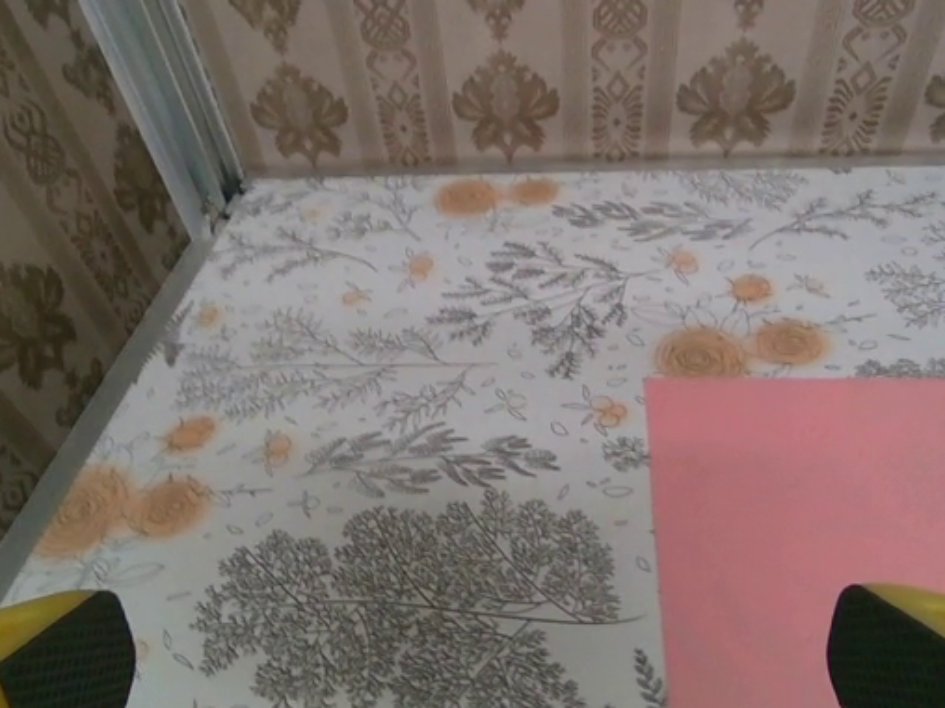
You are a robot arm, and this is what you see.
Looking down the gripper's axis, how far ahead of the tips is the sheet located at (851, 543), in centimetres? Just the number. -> 13.6
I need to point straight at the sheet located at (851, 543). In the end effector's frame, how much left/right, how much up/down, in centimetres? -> 13.7 right, 10.3 down
